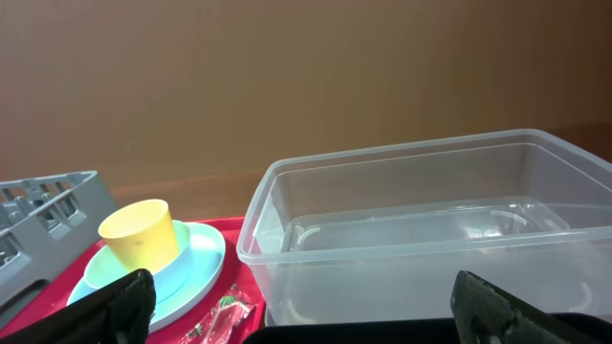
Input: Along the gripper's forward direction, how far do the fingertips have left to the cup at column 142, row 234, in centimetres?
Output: ~19.6 cm.
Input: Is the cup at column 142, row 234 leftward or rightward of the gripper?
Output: Left.
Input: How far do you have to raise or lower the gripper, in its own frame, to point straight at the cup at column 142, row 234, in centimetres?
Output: 12.5 cm down.
